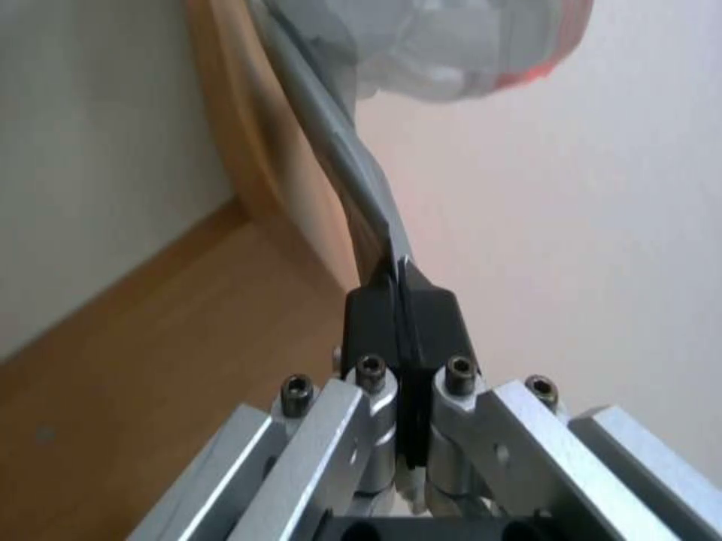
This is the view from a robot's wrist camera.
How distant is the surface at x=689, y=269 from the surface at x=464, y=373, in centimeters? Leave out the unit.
43.9
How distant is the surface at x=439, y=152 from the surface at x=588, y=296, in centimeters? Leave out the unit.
22.4
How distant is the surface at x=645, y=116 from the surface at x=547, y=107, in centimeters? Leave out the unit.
10.7
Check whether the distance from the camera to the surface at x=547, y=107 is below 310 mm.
No.
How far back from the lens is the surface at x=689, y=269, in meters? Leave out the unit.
0.384
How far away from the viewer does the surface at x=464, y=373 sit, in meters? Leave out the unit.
0.091
